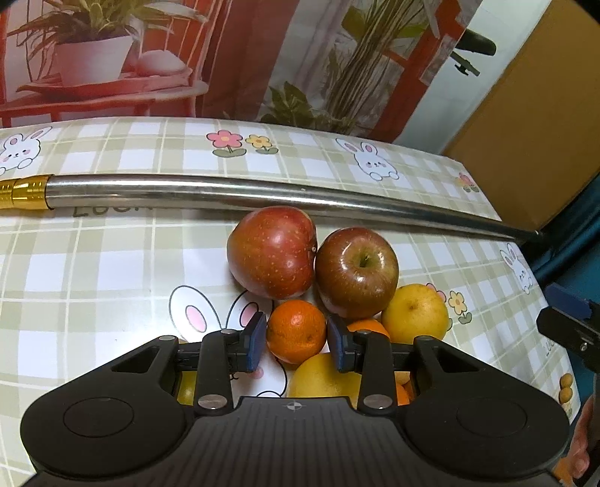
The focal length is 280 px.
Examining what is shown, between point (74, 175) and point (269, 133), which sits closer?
point (74, 175)

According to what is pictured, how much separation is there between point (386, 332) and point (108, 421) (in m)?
0.167

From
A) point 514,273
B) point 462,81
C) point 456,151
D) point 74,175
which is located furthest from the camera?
point 462,81

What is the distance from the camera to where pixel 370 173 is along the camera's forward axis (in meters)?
0.341

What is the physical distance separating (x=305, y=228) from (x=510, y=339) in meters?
0.313

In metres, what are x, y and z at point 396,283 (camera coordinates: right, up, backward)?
(0.070, -0.023, -0.182)

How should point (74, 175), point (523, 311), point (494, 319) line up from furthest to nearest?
point (523, 311) → point (494, 319) → point (74, 175)

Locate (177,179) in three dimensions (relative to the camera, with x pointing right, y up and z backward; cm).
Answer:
(-8.9, 5.4, -19.3)

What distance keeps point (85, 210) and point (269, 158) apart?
0.192 meters

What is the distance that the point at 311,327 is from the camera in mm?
142

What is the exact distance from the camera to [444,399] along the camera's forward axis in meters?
0.054

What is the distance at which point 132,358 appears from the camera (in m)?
0.076

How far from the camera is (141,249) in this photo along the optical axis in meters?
0.178

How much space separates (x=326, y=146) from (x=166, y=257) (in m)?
0.251

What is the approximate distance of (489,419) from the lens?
0.043 metres

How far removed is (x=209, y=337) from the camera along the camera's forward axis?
95mm

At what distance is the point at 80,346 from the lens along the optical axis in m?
0.126

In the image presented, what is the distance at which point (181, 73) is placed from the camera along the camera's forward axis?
37.6 cm

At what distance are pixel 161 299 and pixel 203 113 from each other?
42.9 cm

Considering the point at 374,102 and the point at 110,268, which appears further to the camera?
the point at 374,102

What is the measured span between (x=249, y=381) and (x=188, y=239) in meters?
0.111

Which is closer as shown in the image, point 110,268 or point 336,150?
point 110,268

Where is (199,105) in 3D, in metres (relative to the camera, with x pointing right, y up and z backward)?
(-0.179, 0.271, -0.447)
